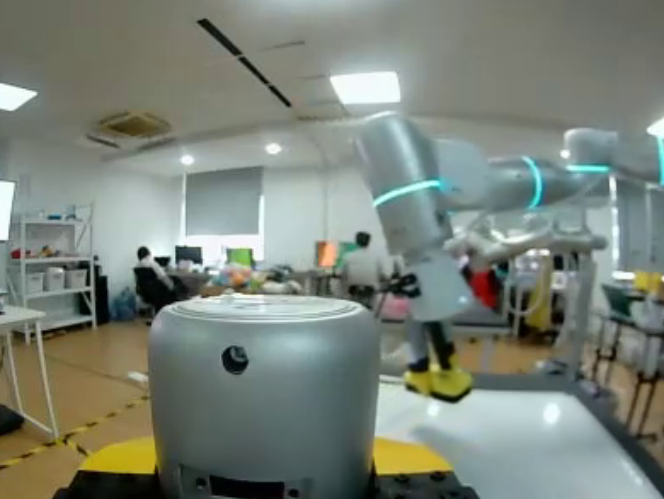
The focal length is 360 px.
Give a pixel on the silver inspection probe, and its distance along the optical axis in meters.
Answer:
(264, 426), 0.060 meters

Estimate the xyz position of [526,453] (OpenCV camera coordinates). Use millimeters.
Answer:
(307, 288, 419)

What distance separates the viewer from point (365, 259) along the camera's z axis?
421.4 centimetres

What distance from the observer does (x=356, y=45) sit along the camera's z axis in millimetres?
2508

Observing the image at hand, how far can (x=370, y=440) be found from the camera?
0.243ft

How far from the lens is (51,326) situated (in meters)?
3.280

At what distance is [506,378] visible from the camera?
30.01 inches

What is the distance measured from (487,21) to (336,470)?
2.792m

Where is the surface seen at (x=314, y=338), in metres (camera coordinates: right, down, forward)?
(-0.003, 0.016, 0.066)

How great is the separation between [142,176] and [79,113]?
2.141 m

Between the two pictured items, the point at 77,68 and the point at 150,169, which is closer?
the point at 77,68

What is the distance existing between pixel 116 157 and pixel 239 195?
1.958 metres

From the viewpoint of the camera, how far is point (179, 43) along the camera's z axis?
2.229 meters

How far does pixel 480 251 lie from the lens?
169.5 centimetres

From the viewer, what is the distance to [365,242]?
4.277 meters

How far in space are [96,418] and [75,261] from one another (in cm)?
318.9

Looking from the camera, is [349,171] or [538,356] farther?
[349,171]

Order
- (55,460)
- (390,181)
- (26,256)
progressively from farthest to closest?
(26,256) > (55,460) > (390,181)
